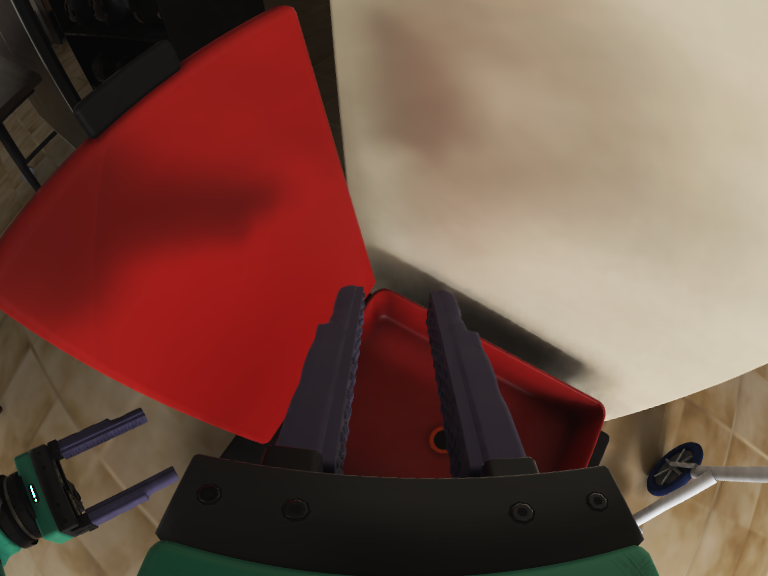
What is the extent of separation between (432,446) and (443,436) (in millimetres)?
16

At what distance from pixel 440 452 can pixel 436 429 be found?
2.6 cm

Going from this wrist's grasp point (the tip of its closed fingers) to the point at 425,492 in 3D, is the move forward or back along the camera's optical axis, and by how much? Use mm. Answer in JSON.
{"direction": "back", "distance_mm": 113}

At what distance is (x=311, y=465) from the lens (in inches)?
2.68

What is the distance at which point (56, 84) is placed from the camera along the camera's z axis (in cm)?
56.6

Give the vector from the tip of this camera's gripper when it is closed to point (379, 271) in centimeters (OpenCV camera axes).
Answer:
(-1.1, -2.9, 31.8)

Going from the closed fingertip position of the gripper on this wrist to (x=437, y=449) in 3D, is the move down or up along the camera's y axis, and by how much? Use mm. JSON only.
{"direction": "down", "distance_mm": 165}

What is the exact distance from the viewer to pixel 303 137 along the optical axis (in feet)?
0.666

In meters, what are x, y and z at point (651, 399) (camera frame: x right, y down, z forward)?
(0.302, 0.126, 0.328)

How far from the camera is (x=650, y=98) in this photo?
135 mm

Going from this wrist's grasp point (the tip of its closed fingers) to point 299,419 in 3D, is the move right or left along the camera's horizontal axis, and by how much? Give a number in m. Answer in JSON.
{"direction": "left", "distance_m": 0.026}

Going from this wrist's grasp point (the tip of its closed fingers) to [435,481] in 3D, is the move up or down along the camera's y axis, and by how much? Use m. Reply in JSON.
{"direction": "down", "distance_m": 0.026}

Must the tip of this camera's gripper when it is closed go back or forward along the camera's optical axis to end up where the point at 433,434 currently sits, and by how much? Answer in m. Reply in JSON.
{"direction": "forward", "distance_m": 0.207}

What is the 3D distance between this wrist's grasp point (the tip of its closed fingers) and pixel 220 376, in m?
0.132

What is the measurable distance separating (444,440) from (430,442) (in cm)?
1.5

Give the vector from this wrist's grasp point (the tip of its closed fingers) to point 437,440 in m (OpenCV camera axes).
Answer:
(0.052, 0.156, 0.204)

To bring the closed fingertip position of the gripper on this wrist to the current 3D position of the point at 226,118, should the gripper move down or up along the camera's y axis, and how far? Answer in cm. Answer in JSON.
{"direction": "up", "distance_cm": 8.8}

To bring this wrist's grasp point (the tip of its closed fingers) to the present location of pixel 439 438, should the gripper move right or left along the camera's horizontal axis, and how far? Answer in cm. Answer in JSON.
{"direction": "right", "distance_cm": 5.4}

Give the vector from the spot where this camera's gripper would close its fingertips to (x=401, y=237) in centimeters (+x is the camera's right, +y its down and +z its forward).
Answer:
(1.3, -6.1, 22.0)

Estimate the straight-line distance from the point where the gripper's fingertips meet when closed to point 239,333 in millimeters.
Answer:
113
